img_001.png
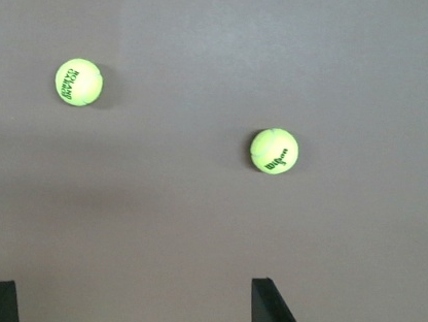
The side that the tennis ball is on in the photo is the left.
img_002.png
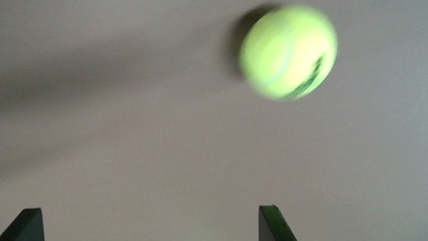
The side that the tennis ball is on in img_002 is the right.
